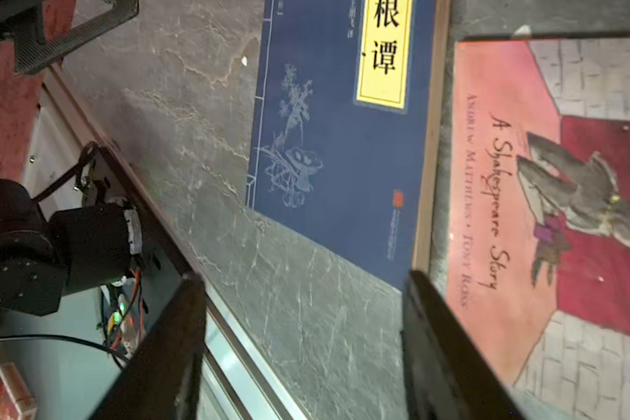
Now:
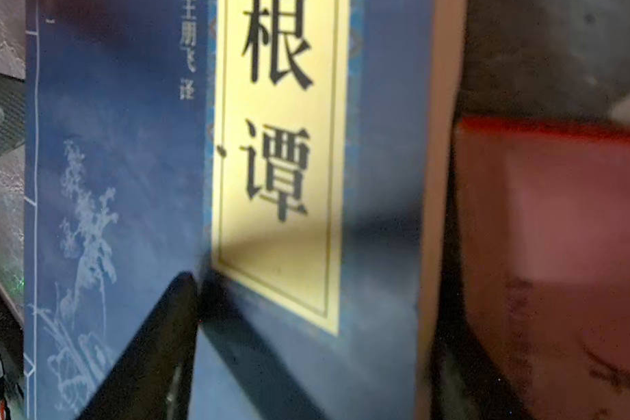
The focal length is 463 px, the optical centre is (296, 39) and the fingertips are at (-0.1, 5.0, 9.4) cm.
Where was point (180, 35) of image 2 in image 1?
[348, 13]
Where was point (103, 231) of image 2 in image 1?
[304, 99]
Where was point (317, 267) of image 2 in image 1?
[397, 88]
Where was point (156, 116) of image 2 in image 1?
[334, 46]
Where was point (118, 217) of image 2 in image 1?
[313, 91]
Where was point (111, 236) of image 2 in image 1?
[308, 100]
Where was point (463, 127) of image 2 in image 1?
[460, 40]
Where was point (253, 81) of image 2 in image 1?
[377, 27]
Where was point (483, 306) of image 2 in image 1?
[458, 107]
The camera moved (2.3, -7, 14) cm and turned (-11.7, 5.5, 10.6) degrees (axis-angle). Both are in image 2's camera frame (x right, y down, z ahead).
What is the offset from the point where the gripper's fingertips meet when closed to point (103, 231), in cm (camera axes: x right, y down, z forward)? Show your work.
Match in image 1: (304, 99)
Lens distortion: small
Without the rotation = (304, 99) rotated by (11.7, -5.5, -10.6) degrees = (262, 6)
Shift in y = 6 - 231 = -225 px
Pixels from centre = 6 - 39 = -33 px
Depth = (focal length · move down - pixels from centre · move ahead) / shift = (463 · (-7) - (-33) · 14) / (-225) = (-3241 - (-462)) / (-225) = -2779 / (-225) = 12.4 cm
Right of the camera ≈ -5.2 cm
Down from the camera ≈ 4.8 cm
Offset = (right, down, depth) - fingertips = (-5.2, 4.8, 12.4) - (-0.1, 5.0, 9.4) = (-5.1, -0.2, 3.0) cm
Between the fingers? no
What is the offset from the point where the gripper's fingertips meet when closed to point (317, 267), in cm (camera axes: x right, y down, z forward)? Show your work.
Match in image 1: (397, 88)
Lens distortion: small
Without the rotation = (397, 88) rotated by (11.7, -5.5, -10.6) degrees = (350, -22)
Shift in y = -22 - 267 = -289 px
Pixels from centre = -22 - 39 = -61 px
Depth = (focal length · move down - pixels from centre · move ahead) / shift = (463 · (-7) - (-61) · 14) / (-289) = (-3241 - (-854)) / (-289) = -2387 / (-289) = 8.3 cm
Right of the camera ≈ 0.4 cm
Down from the camera ≈ 3.8 cm
Offset = (right, down, depth) - fingertips = (0.4, 3.8, 8.3) - (-0.1, 5.0, 9.4) = (0.5, -1.2, -1.1) cm
Between the fingers? maybe
